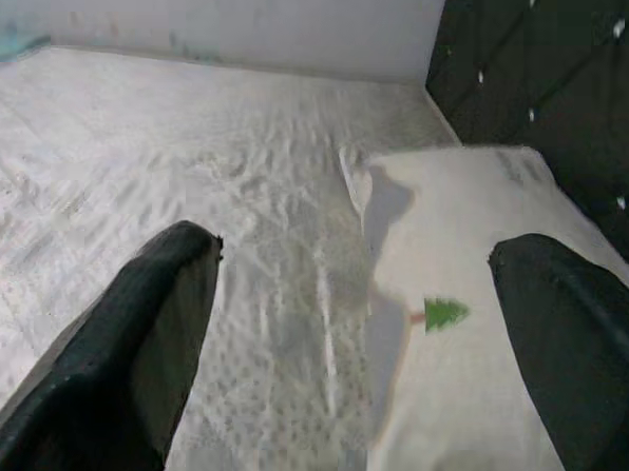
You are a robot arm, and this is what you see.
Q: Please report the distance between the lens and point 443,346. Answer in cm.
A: around 41.8 cm
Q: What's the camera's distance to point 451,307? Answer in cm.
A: around 44.1 cm
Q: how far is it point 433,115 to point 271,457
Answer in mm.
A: around 1045 mm
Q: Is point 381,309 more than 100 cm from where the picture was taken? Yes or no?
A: no
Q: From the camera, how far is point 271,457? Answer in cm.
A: around 43.8 cm
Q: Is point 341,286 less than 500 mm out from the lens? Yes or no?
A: no
